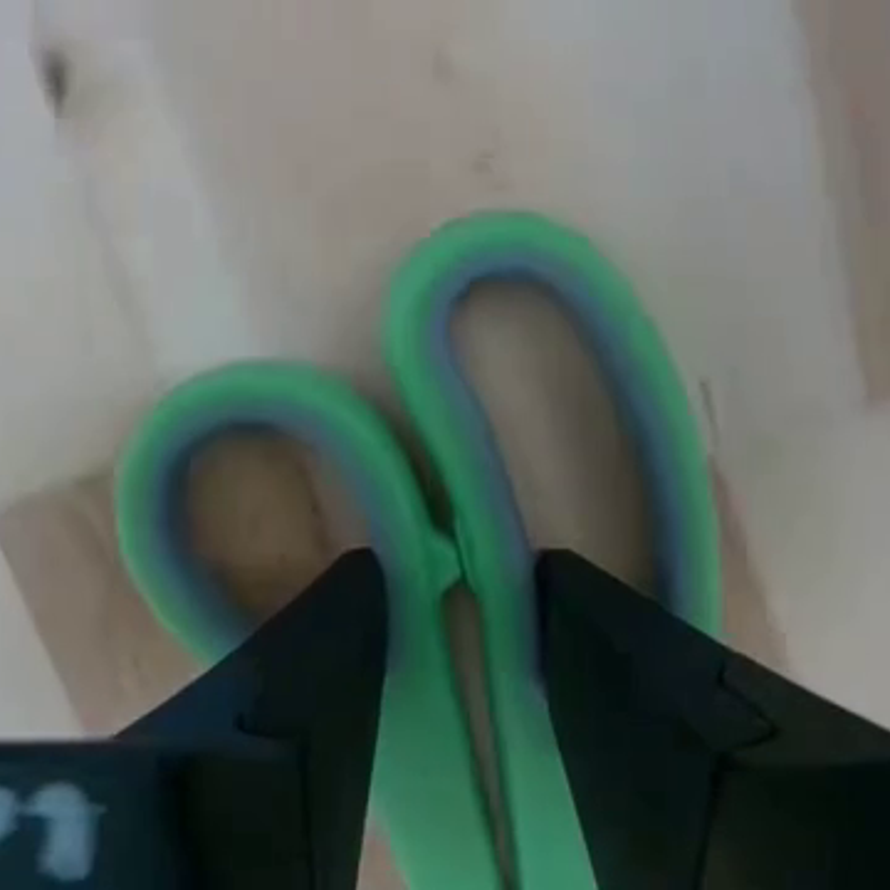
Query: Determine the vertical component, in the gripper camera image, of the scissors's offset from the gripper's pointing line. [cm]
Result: up by 3.1 cm
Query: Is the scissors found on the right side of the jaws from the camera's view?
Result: nope
